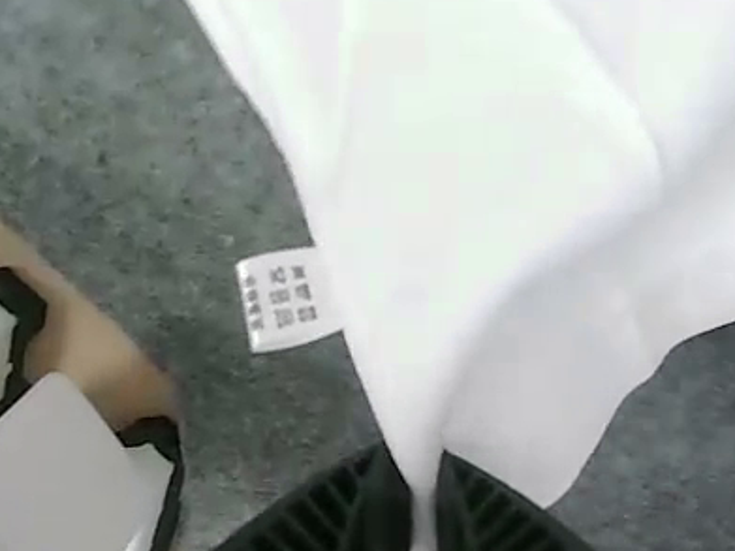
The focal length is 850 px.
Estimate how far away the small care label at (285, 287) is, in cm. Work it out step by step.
True span ≈ 2.4 cm
Edges: (278, 251), (297, 345)
Span in the image = √((297 − 278)² + (345 − 251)²) = 96 px
Depth = focal length × true span / span in the image = 850 × 2.4 / 96 = 21.2 cm
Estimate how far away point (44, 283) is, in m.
0.214
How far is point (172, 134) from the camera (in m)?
0.191
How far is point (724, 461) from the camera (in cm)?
21.2
